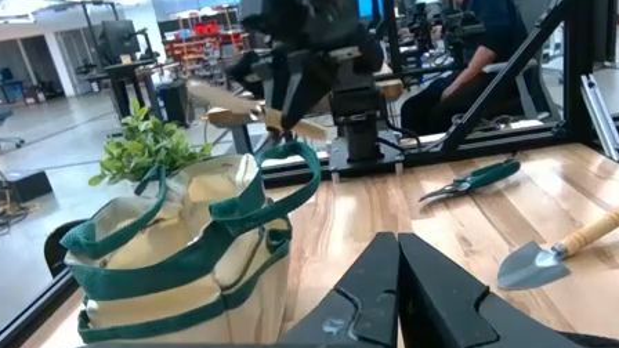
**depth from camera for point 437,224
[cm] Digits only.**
56.5

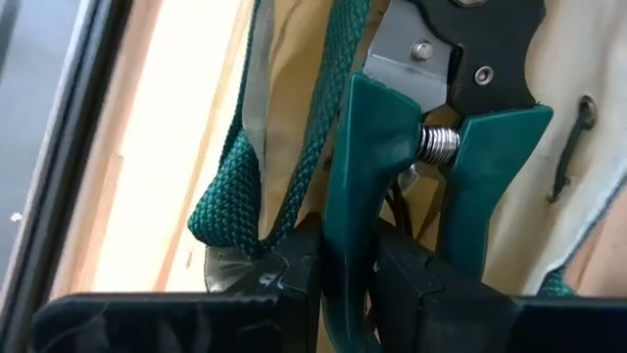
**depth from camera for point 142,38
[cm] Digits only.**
25.2

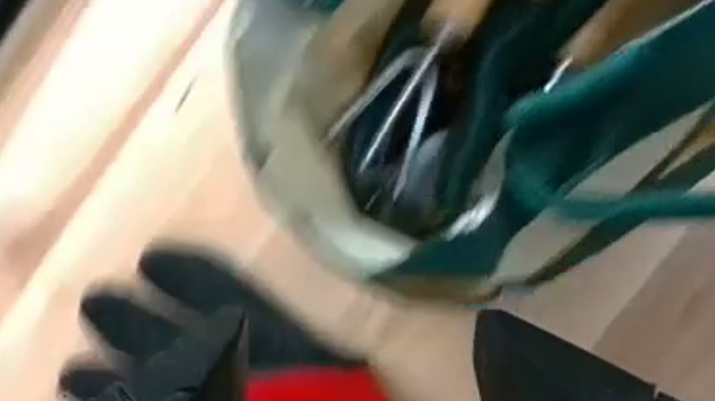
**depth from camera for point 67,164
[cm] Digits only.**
31.4

